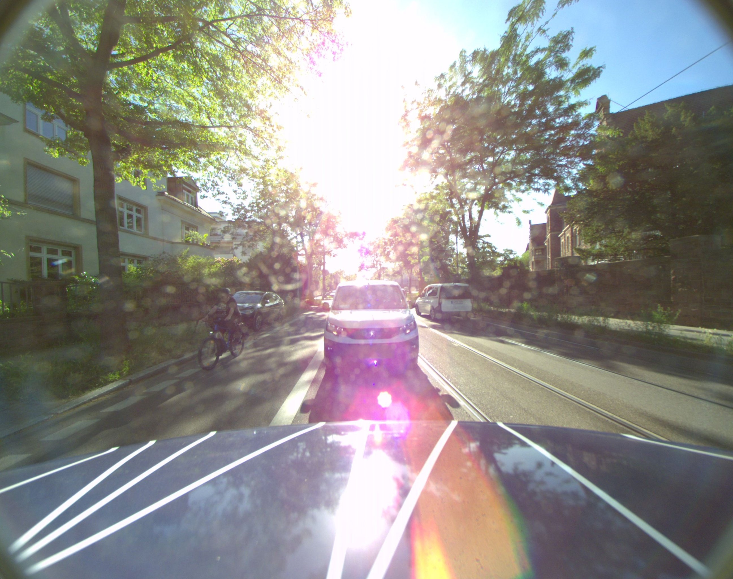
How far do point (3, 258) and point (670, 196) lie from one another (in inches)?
1175

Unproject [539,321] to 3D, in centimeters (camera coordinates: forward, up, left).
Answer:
(958, -108, -640)

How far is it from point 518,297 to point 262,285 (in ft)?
76.4

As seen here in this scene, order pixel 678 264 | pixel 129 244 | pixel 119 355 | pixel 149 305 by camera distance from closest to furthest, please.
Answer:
pixel 119 355, pixel 678 264, pixel 149 305, pixel 129 244

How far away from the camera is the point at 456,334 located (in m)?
9.51

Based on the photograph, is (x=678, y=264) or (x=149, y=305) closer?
(x=678, y=264)

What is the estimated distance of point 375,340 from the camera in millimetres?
4198

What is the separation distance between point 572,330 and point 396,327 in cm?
726

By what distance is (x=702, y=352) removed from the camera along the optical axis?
217 inches

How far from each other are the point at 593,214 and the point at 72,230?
85.3 ft

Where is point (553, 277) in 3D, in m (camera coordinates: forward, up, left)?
(13.56, 0.76, -9.76)

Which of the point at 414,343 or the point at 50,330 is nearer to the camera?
the point at 414,343

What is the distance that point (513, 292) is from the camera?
16973 millimetres

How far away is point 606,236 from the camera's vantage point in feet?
56.2

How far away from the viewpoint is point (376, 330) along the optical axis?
14.3 ft

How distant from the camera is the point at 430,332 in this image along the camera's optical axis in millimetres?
9720

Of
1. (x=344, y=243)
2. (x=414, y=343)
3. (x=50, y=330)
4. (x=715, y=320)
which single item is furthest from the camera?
(x=344, y=243)

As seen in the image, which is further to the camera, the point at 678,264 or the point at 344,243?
the point at 344,243

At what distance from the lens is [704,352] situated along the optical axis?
5076 mm

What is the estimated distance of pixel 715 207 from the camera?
11.2 metres

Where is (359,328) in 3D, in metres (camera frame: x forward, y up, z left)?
(4.46, -0.62, 0.14)

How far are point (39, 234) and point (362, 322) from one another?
15.3 m

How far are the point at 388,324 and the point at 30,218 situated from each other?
15.8 m
